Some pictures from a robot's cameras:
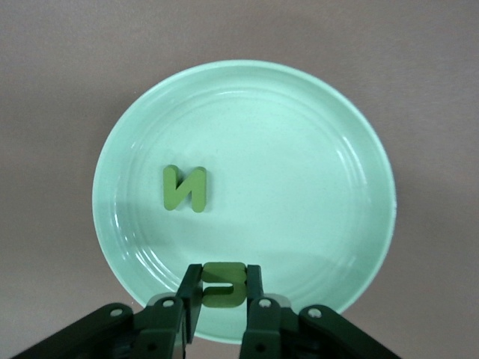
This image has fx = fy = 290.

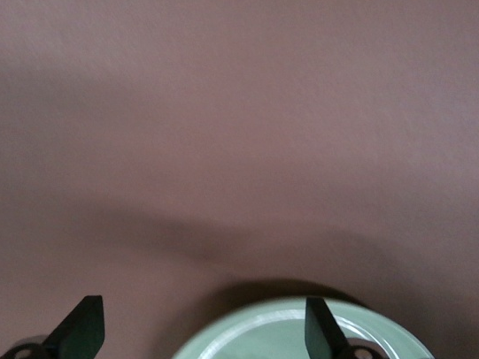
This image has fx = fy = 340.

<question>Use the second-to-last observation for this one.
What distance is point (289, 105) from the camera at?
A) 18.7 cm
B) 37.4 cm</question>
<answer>A)</answer>
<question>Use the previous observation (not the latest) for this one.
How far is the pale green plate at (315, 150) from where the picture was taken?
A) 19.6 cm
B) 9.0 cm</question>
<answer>A)</answer>
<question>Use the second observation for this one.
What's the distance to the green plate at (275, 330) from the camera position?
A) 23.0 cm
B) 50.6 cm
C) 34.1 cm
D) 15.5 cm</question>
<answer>A)</answer>
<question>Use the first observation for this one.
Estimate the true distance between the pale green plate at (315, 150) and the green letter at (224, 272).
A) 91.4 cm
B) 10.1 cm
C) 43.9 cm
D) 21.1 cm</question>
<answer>B)</answer>
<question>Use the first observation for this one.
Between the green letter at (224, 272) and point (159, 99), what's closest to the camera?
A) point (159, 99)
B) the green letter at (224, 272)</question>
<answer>B)</answer>
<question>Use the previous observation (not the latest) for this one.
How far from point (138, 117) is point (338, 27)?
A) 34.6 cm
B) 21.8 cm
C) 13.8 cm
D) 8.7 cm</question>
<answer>C)</answer>
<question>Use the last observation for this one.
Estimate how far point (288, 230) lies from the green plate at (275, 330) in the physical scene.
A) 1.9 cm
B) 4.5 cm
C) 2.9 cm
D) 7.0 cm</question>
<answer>D)</answer>
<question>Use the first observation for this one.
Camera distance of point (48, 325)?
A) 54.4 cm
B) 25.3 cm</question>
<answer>B)</answer>
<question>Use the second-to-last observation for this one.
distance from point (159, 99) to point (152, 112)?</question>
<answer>1.0 cm</answer>
